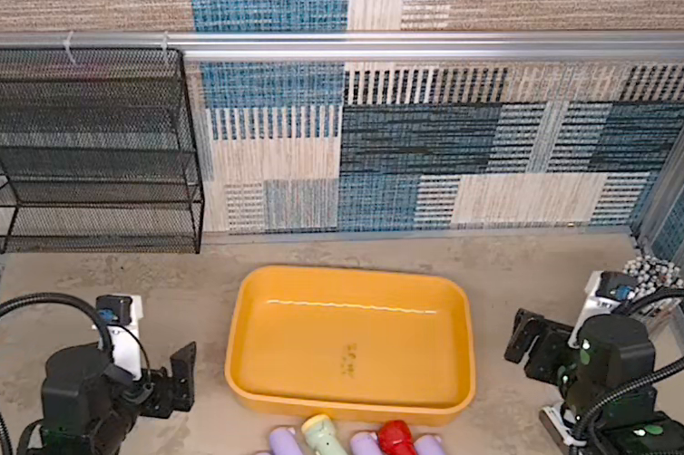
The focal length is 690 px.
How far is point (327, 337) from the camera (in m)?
1.06
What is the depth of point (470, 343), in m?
0.99
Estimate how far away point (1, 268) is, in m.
1.22
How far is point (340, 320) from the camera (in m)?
1.12
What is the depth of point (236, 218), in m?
1.23
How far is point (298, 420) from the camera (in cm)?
96.1
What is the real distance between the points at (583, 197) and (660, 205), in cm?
12.6
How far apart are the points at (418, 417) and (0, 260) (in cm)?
79.1
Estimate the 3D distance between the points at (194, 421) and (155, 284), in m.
0.28
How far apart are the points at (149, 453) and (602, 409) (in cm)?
59.9
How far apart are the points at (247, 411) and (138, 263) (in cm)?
37.3
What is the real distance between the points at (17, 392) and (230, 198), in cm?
47.1
